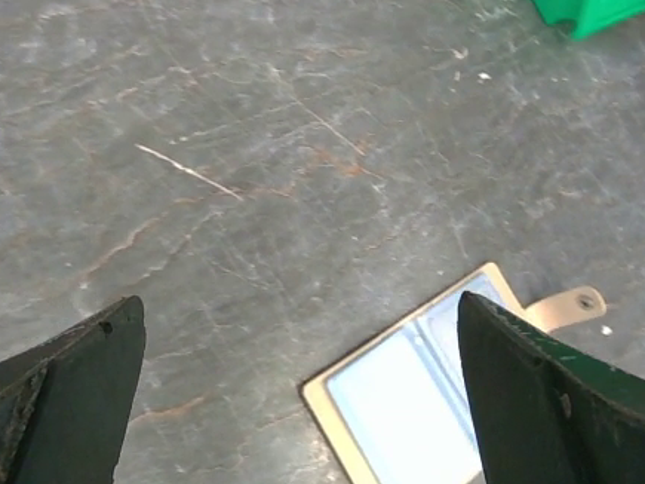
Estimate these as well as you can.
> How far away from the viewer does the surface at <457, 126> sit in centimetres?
Somewhere near 41.4 centimeters.
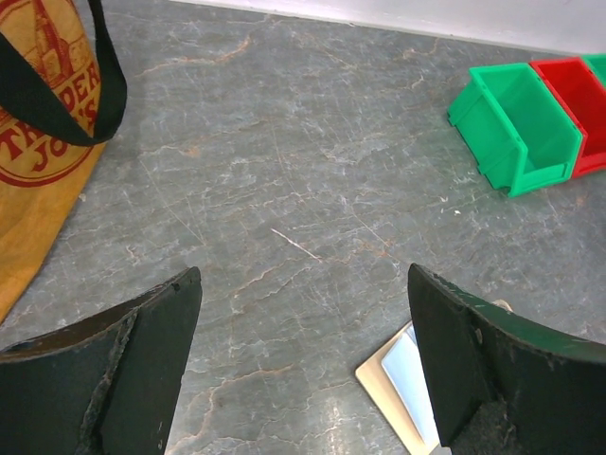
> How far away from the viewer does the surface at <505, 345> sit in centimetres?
Somewhere near 7.7 centimeters.
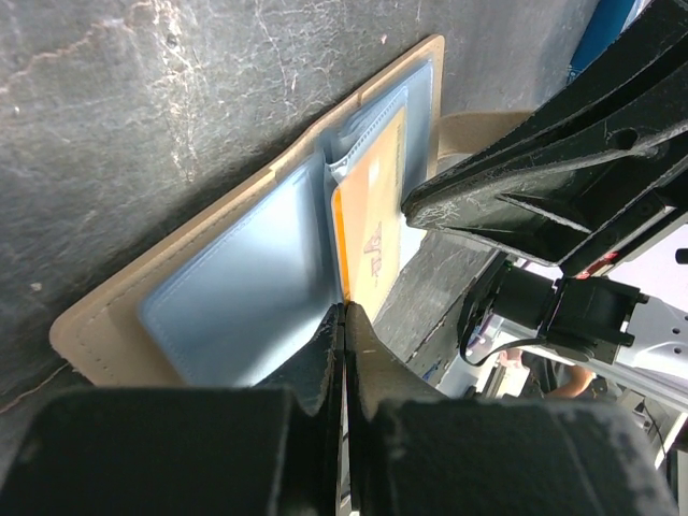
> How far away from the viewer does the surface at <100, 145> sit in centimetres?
Somewhere near 7.3 centimeters.
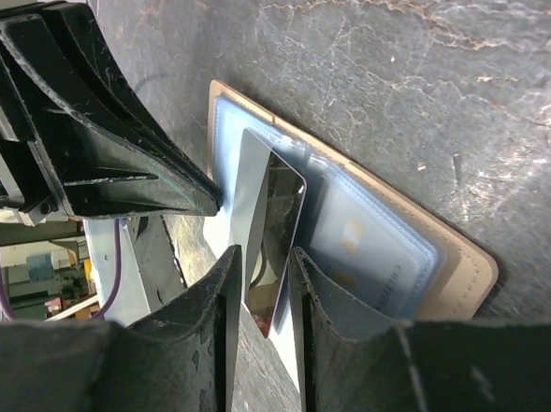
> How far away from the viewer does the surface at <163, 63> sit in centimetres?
Somewhere near 28.8 centimeters.
